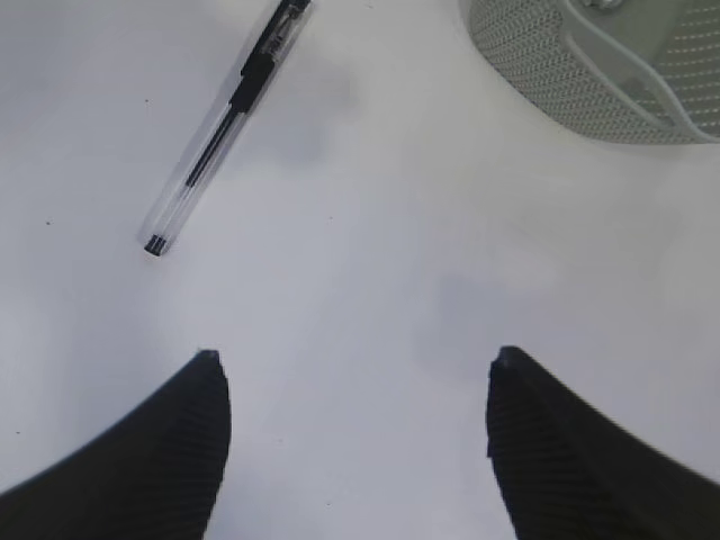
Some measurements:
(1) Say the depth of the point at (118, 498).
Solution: approx. 7 centimetres
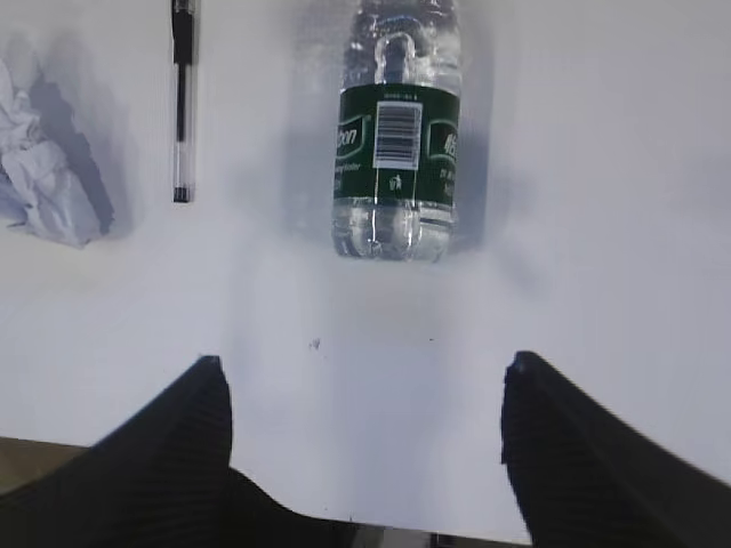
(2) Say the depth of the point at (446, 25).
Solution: approx. 26 centimetres
